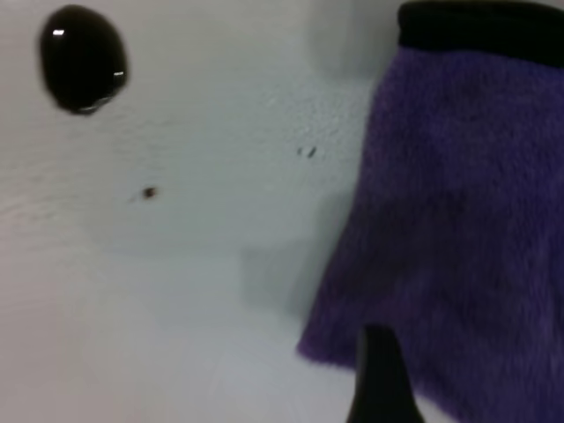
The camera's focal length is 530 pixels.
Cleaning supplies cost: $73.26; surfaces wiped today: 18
> I'd like to know the distance between the rag at (458, 220) and the stain at (84, 56). I need it in cm.
13.1cm
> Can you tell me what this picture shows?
A purple cloth lies between black gripper fingers over a pale, glossy surface with a dark shiny blob and a few small dark specks.
> Find the depth of the rag at (458, 220). I need it in cm.
17.0cm
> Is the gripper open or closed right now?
It looks open, since its black fingers are well apart at the top right and bottom.
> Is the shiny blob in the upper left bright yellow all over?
No, the shiny blob in the upper left is very dark, almost black.
> The point at (535, 321) — depth (cm)?
16.8cm
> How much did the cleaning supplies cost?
The cleaning supplies cost $73.26.
> I want to know how far the stain at (84, 56) is from the camera. I need it in cm.
17.5cm
